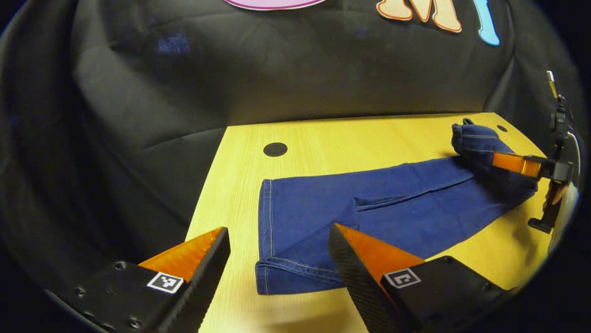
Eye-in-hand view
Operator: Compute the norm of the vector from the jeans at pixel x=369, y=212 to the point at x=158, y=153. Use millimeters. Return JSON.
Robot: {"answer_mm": 583}
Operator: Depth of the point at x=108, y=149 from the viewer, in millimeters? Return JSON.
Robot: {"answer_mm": 449}
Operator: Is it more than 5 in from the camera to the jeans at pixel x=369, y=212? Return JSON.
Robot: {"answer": true}
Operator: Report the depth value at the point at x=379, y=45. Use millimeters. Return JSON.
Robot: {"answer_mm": 394}
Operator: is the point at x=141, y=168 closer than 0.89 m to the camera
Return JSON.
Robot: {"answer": true}
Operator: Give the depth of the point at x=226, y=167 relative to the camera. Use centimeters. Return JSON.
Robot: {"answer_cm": 42.6}
